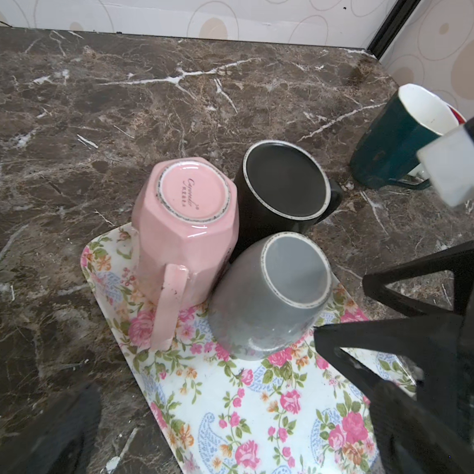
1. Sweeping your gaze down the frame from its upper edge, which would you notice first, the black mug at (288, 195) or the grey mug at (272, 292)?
the black mug
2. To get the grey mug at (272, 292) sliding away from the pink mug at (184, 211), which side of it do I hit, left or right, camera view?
left
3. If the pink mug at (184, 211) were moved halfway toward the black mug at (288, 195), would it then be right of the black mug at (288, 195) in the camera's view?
no
